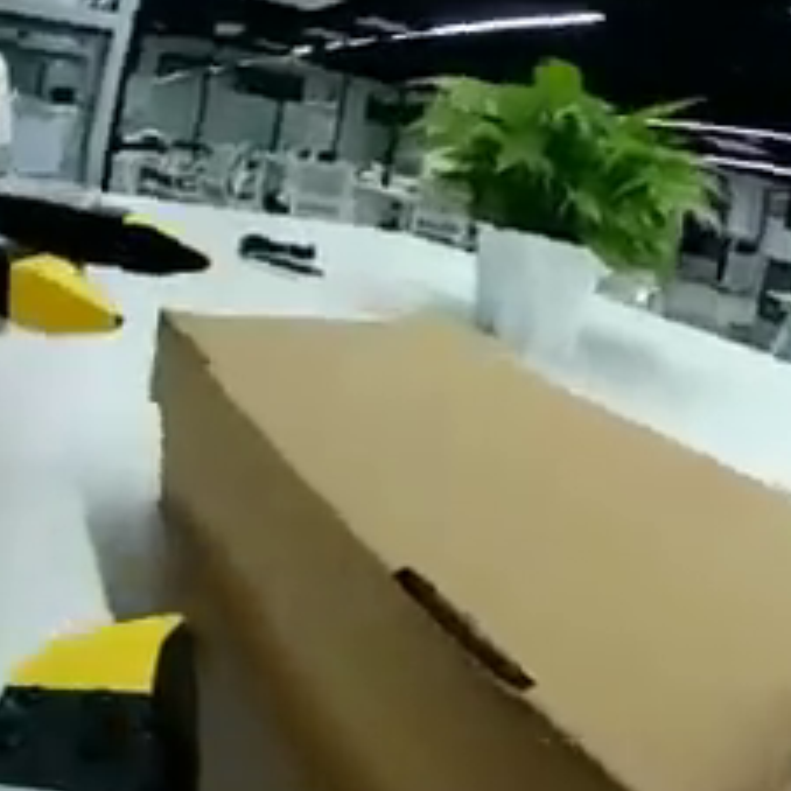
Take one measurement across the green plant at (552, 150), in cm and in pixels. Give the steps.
Real size ≈ 36.5 cm
Edges: (429, 108), (710, 206)
Size in the image = sqrt((710 - 429)^2 + (206 - 108)^2) = 298 px
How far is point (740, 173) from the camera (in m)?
5.126
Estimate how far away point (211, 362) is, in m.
0.250
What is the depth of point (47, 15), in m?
1.785
